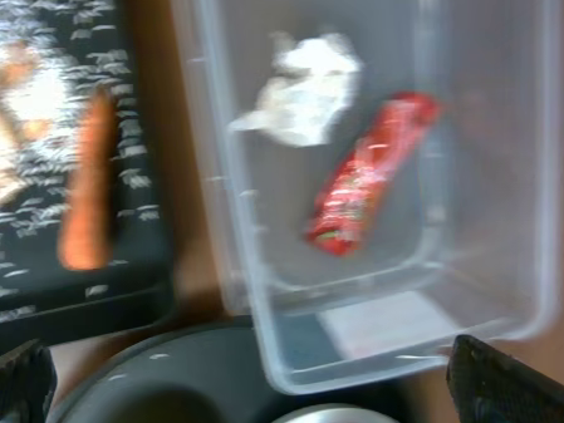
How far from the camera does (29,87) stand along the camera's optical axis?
0.260 metres

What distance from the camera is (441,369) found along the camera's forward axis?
1.296 feet

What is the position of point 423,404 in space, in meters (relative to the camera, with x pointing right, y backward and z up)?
(0.136, -0.398, -0.186)

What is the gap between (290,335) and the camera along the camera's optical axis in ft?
0.974

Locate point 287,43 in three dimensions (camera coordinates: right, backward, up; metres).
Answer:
(0.003, -0.300, 0.123)

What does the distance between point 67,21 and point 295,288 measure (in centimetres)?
25.4

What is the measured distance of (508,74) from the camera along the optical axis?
0.878 ft

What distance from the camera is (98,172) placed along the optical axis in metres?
0.270

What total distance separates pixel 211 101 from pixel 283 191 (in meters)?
0.086

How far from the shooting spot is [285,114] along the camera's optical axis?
0.948 feet

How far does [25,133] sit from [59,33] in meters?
0.071

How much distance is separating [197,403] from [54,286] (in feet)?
0.500

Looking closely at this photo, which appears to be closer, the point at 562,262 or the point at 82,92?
the point at 82,92

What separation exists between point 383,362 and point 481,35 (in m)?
0.226

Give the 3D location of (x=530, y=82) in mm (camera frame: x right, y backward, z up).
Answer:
(148, -252, 77)

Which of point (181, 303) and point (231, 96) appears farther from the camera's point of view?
point (181, 303)

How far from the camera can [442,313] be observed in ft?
0.964

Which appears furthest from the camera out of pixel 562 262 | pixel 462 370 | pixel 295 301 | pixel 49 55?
pixel 562 262

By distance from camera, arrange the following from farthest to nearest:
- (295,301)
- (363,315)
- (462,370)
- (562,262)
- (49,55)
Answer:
(562,262), (295,301), (363,315), (49,55), (462,370)

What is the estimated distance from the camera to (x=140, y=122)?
11.27 inches

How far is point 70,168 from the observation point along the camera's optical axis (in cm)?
27.6

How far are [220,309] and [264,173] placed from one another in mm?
115
